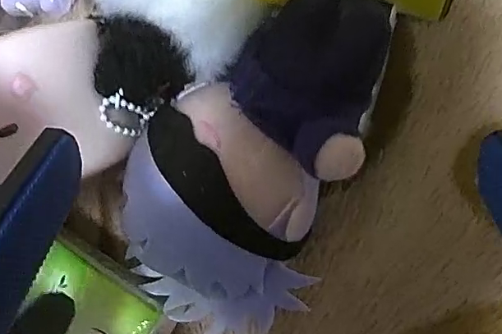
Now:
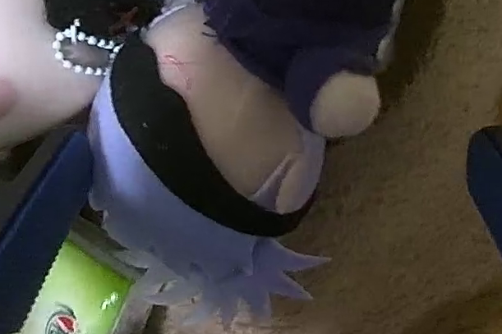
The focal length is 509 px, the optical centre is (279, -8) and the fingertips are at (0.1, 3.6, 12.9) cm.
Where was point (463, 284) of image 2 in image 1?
[427, 313]
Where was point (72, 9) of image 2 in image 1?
[120, 81]
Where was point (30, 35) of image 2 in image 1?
[81, 99]
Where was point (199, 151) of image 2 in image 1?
[228, 192]
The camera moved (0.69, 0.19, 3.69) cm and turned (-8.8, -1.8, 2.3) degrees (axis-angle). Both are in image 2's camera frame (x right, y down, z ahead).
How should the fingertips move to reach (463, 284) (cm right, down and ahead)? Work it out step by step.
Same point in image 1: (427, 313)
Lens distortion: too large to triangulate
Depth ~ 11.8 cm
Right of the camera ~ 5.1 cm
Down from the camera ~ 8.2 cm
Offset = (right, down, depth) - fingertips = (5.1, 8.2, 11.8) - (0.1, 3.6, 12.9) = (5.0, 4.6, -1.1) cm
Would the fingertips close on that exact spot? no
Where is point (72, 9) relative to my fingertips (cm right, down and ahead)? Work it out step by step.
Same point in image 1: (120, 81)
Lens distortion: large, but it mostly cancels out here
Without the rotation = (120, 81) rotated by (8.8, 1.8, -2.3) degrees = (142, 7)
Shift in x = 142 - 72 = 70 px
Pixels from centre = 142 - 279 = -137 px
Depth = (focal length * move right - pixels from centre * move ahead) / shift = (509 * 0.69 - (-137) * 3.69) / 70 = (351.21 - (-505.53)) / 70 = 856.74 / 70 = 12.2 cm
Right of the camera ~ -5.3 cm
Down from the camera ~ 0.4 cm
Offset = (right, down, depth) - fingertips = (-5.3, 0.4, 12.2) - (0.1, 3.6, 12.9) = (-5.4, -3.2, -0.7) cm
Would the fingertips close on that exact spot? no
